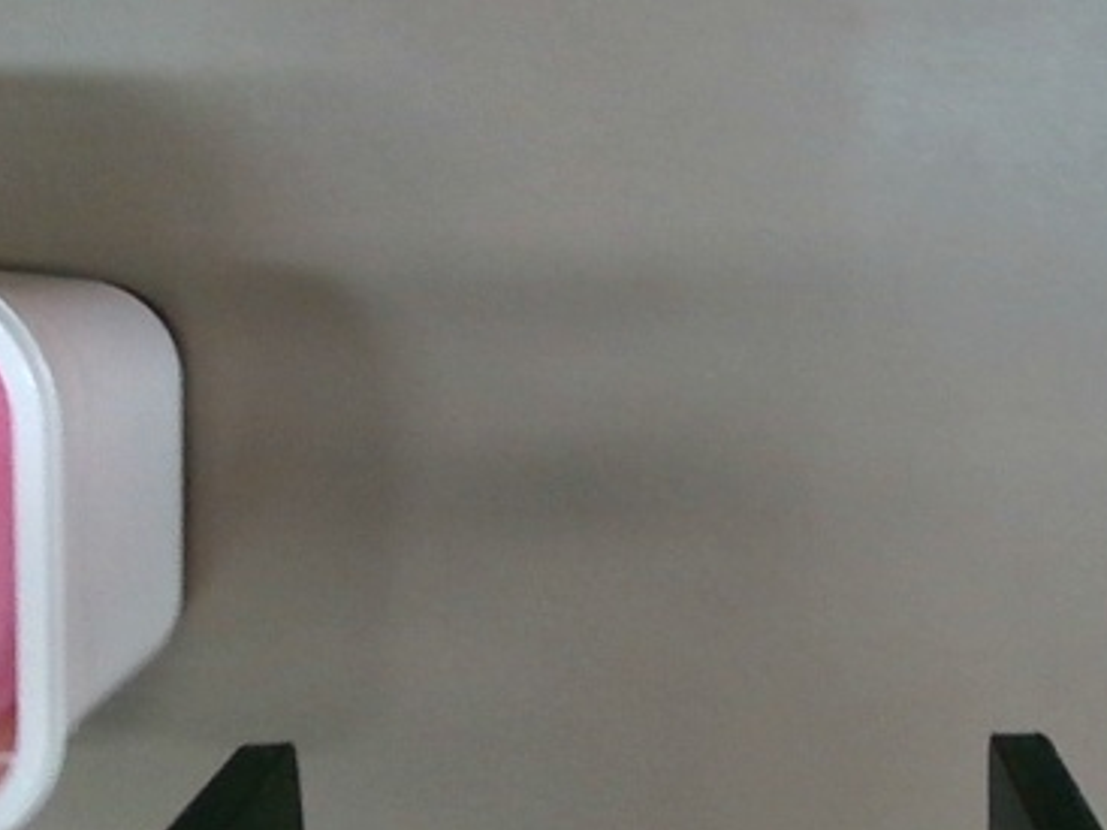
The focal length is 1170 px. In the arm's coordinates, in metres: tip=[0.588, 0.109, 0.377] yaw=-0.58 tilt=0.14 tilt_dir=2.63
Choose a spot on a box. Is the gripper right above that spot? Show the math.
Box: pixel (85, 357)
Where the gripper would land: (809, 359)
Offset right in the image: about -0.289 m
Offset up in the image: about 0.015 m
Image right, in the arm's axes = (cos(yaw), sin(yaw)) = (cos(-0.58), sin(-0.58)) = (0.836, -0.548)
Image up, in the arm's axes = (-sin(yaw), cos(yaw)) = (0.548, 0.836)
Move = offset right * image right + offset up * image up = -0.289 * (0.836, -0.548) + 0.015 * (0.548, 0.836) = (-0.233, 0.171) m
Goal = tip + move = (0.588, 0.109) + (-0.233, 0.171) = (0.355, 0.280) m
Length of the move = sqrt((-0.233)^2 + 0.171^2) = 0.289 m
Lined up (within 0.02 m)? 0.289 >= 0.02, so no
